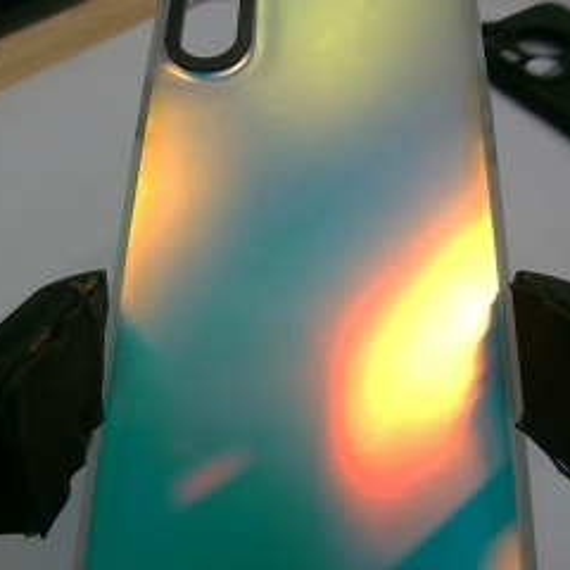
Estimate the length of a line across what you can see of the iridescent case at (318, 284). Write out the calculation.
Real span ≈ 6.5 cm
Edge pixels: (115, 284), (504, 284)
Span in pixels = 504 - 115 = 389 px
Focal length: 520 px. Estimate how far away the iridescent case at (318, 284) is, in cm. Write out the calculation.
Distance from the camera = focal length · real span / span in pixels = 520 · 6.5 / 389 = 8.7 cm
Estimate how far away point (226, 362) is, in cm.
8.2
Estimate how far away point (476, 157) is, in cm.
9.1
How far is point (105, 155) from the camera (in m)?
0.27
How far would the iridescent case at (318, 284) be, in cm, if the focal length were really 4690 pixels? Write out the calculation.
Distance from the camera = focal length · real span / span in pixels = 4690 · 6.5 / 389 = 78.4 cm
